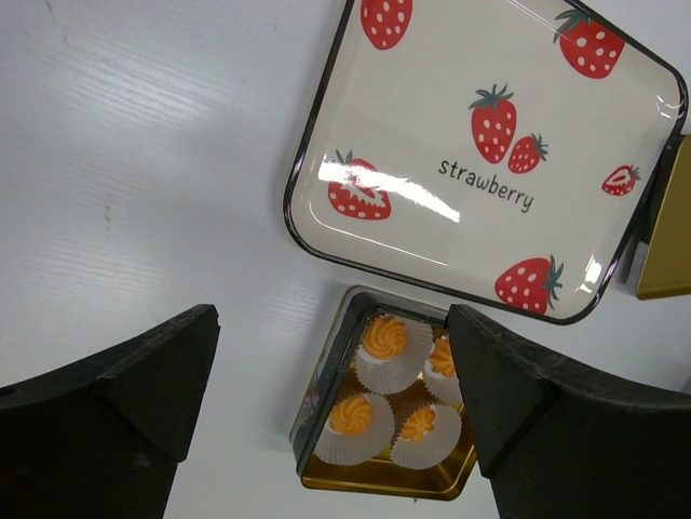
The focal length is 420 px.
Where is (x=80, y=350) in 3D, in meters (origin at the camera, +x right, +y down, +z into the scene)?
(-0.203, 0.065, 0.317)

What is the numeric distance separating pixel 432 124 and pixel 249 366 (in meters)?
0.255

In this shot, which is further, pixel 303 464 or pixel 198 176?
pixel 303 464

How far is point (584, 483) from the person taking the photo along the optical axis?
68 mm

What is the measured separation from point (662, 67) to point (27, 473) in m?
0.521

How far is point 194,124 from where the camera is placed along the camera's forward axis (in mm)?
296

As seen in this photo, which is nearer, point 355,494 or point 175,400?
point 175,400

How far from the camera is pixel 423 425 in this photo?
42.1 cm

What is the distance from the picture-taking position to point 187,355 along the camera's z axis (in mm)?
121

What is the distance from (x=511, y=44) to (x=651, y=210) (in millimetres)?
229

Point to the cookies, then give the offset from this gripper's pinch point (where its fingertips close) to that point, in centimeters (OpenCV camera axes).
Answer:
[387, 338], offset (4.0, 4.9, 22.9)

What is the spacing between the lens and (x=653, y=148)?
420 millimetres

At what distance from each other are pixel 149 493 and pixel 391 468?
1.136ft

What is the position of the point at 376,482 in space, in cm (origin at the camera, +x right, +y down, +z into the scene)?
(2.6, 20.2, 39.0)

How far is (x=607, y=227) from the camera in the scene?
0.435 metres

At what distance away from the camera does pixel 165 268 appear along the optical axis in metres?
0.319

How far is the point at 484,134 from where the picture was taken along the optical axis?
14.38 inches

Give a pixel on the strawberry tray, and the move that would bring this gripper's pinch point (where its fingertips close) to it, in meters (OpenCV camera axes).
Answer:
(475, 130), offset (0.115, -0.132, 0.212)

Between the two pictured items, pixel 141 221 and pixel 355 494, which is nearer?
pixel 141 221
